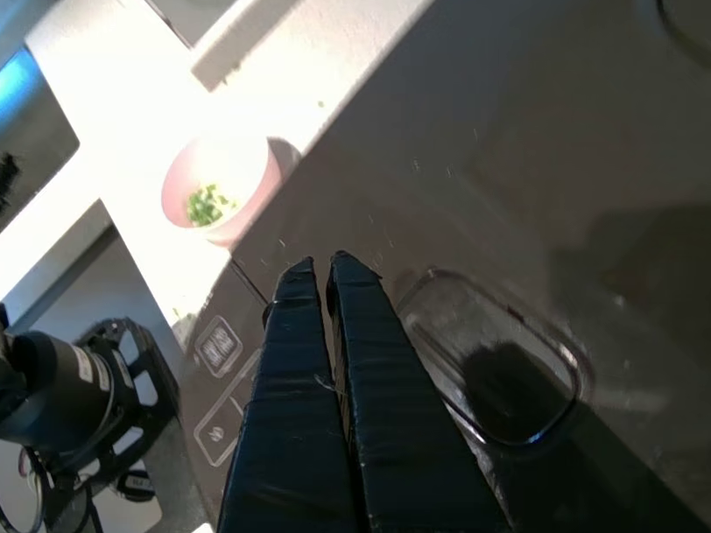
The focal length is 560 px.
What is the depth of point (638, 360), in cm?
13.8
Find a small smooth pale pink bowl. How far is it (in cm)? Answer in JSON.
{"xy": [228, 159], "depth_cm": 54.9}
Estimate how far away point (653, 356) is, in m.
0.137
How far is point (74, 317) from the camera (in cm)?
77.2
